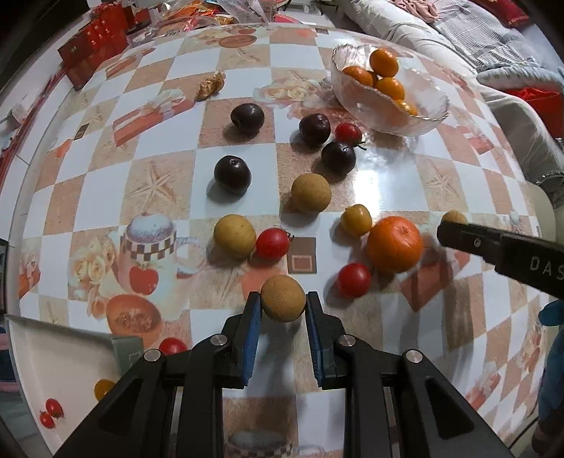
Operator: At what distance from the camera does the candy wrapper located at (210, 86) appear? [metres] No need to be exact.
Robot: Approx. 0.18 m
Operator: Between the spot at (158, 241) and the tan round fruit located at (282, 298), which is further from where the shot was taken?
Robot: The spot at (158, 241)
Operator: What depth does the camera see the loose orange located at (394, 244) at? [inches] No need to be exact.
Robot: Approx. 5 in
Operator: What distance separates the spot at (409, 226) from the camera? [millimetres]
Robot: Approx. 126 mm
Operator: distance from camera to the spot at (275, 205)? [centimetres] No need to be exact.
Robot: Approx. 16 cm
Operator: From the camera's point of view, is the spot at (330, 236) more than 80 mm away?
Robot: Yep
